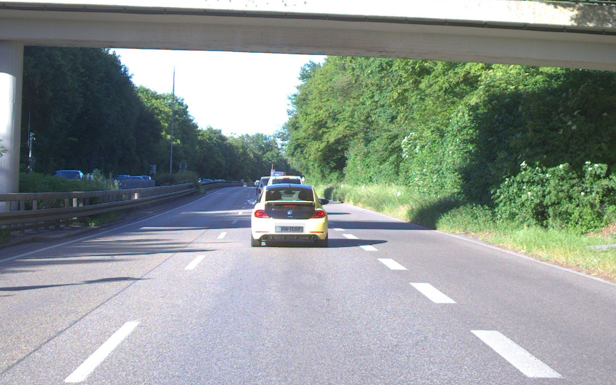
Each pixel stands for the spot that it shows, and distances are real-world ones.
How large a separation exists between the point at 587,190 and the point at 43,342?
27685 mm

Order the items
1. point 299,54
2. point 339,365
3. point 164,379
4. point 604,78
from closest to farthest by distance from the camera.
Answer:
point 164,379 → point 339,365 → point 299,54 → point 604,78

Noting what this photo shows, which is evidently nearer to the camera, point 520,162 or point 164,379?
point 164,379

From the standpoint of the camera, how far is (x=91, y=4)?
3066cm

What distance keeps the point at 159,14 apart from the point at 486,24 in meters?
8.21

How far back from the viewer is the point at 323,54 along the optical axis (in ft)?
114

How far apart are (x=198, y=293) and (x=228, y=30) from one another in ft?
54.2

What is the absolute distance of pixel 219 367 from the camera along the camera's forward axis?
10404mm

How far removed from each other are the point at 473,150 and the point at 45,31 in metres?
19.0

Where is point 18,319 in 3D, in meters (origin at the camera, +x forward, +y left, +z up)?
(13.75, 3.21, -1.39)

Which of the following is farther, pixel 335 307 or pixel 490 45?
pixel 490 45

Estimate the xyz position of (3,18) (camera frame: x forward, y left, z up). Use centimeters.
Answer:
(3250, 798, 451)

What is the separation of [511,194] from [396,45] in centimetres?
815

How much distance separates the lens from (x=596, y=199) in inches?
1452

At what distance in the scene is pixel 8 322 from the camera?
13.5 m

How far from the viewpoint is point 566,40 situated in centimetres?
3279

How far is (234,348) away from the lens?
11.6m

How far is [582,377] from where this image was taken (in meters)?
10.1

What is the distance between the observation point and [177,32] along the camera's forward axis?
32637 millimetres

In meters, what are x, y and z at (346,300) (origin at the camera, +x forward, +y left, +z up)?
(16.23, -0.51, -1.40)

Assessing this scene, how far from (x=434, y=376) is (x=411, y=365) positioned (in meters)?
0.60

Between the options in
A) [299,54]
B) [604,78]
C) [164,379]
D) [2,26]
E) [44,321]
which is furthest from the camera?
[604,78]

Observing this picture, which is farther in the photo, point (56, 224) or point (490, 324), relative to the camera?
point (56, 224)
